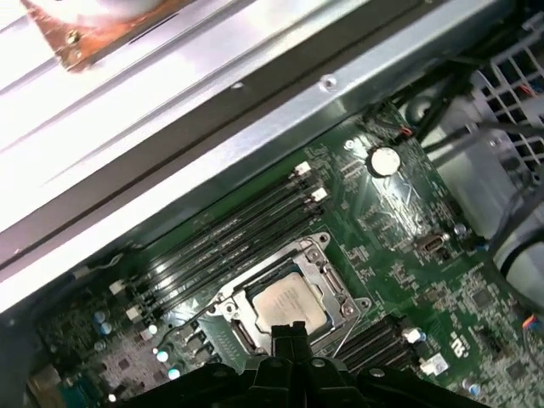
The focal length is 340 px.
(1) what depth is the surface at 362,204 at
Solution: 242 millimetres.
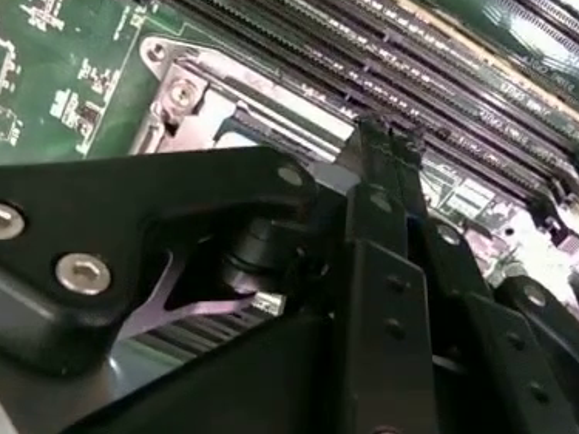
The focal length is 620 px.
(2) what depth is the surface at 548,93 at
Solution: 163 millimetres.
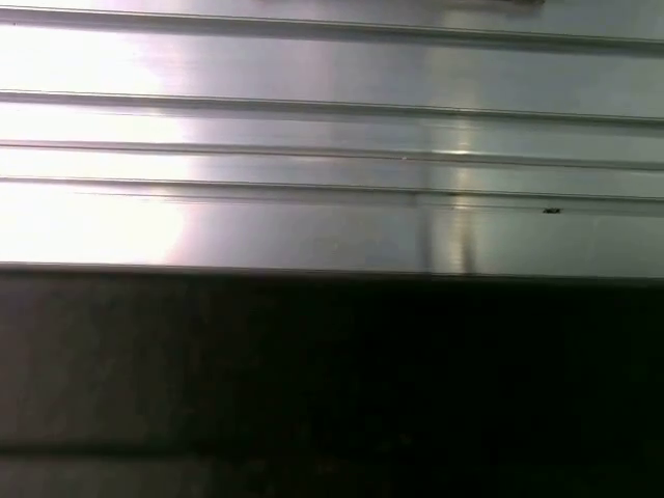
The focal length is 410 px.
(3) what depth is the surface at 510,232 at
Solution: 206 millimetres.
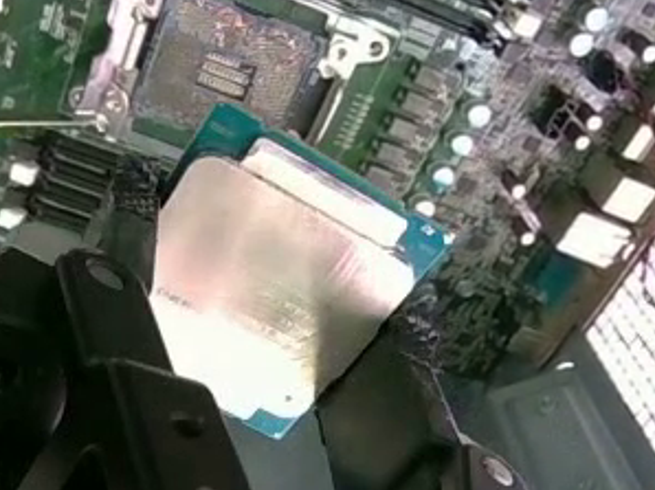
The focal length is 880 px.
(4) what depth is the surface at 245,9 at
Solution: 314 millimetres.
